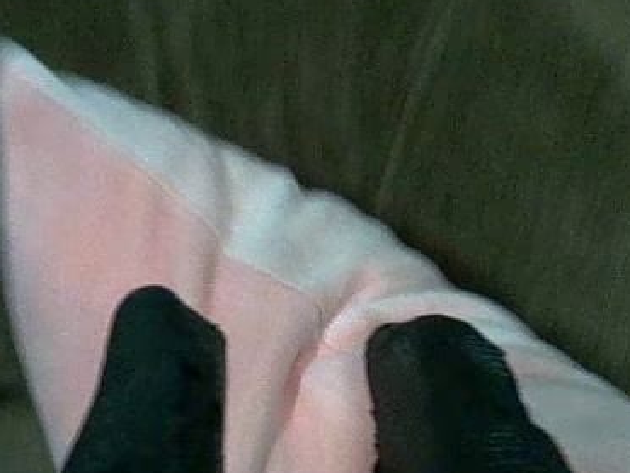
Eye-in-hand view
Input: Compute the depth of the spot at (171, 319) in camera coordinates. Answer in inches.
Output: about 3.3 inches
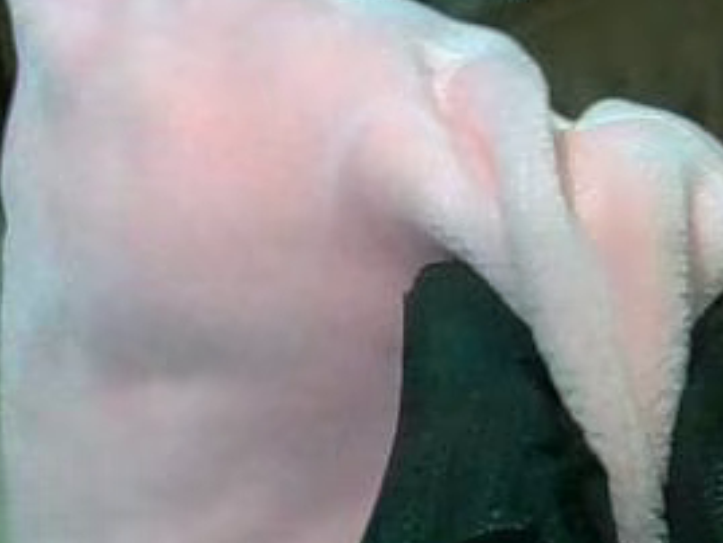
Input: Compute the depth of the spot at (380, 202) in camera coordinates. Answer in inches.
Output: about 4.0 inches
